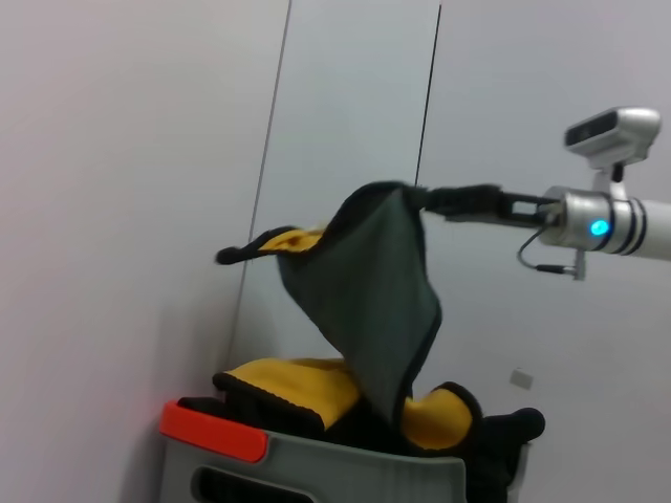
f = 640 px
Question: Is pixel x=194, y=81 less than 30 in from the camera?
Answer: yes

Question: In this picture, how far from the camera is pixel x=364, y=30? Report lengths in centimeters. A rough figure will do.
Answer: roughly 85 cm

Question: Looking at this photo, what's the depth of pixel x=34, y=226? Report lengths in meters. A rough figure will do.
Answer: roughly 0.45 m

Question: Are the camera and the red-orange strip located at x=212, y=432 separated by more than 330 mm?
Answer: yes

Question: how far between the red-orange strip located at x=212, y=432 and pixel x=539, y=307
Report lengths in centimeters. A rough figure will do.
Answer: roughly 57 cm

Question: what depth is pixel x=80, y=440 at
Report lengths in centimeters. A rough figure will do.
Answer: roughly 50 cm

